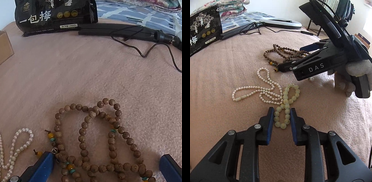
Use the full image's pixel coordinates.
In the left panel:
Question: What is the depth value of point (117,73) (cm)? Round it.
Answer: 17

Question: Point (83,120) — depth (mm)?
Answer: 125

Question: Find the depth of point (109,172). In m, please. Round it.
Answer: 0.09

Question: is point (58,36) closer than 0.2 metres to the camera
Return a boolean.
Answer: False

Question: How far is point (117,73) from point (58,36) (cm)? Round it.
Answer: 19

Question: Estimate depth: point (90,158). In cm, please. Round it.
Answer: 10

